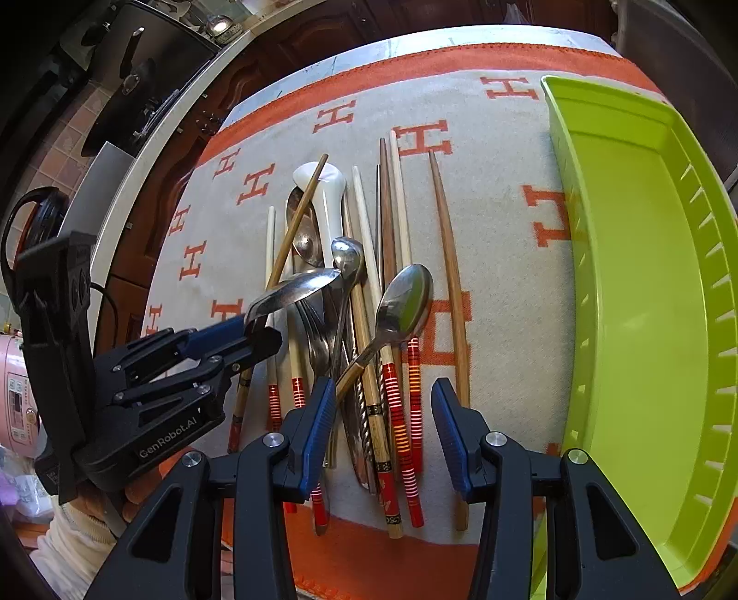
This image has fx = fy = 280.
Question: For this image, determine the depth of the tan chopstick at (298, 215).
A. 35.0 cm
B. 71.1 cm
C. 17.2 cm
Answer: C.

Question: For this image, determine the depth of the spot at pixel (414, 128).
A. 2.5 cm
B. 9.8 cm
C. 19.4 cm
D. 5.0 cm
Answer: C.

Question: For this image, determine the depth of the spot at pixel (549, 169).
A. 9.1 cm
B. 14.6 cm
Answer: B.

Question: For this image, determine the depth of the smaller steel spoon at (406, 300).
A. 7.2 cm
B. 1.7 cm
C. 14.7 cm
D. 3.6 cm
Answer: C.

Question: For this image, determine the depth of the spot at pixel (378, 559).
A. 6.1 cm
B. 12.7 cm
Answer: B.

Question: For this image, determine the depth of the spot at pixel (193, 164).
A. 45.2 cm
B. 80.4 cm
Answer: A.

